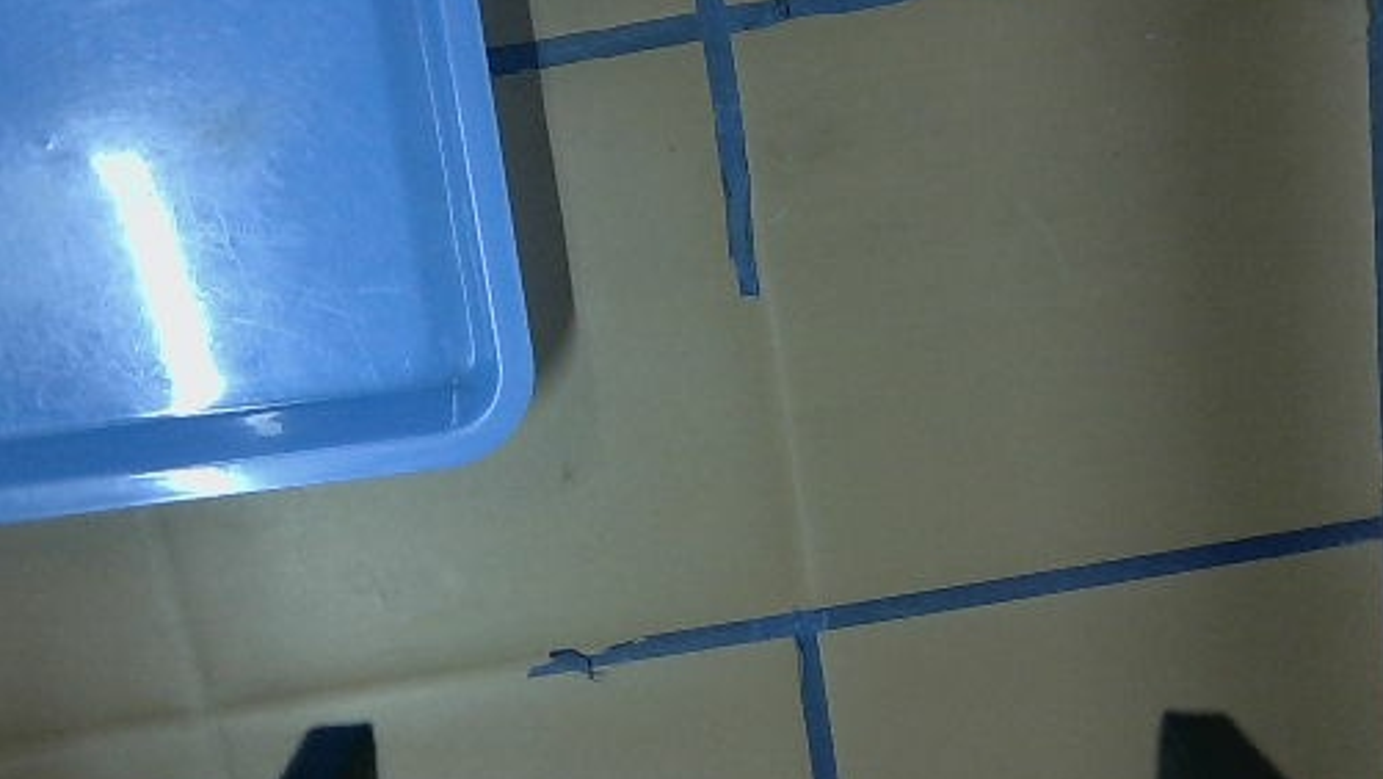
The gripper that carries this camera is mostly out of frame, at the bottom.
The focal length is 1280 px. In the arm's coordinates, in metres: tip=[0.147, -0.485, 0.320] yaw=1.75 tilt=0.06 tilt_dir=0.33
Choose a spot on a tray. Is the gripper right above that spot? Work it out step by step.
Tray: pixel (147, 227)
Where the gripper would land: (690, 287)
Error right in the image ≈ -0.199 m
Error up in the image ≈ 0.029 m
Image right, in the arm's axes = (cos(yaw), sin(yaw)) = (cos(1.75), sin(1.75)) = (-0.178, 0.984)
Image up, in the arm's axes = (-sin(yaw), cos(yaw)) = (-0.984, -0.178)
Move = error right × image right + error up × image up = -0.199 × (-0.178, 0.984) + 0.029 × (-0.984, -0.178) = (0.007, -0.201) m
New position = tip + move = (0.147, -0.485) + (0.007, -0.201) = (0.154, -0.686) m
Distance to move = √(0.007² + (-0.201)²) = 0.201 m
Lined up (within 0.02 m)? 0.201 ≥ 0.02, so no
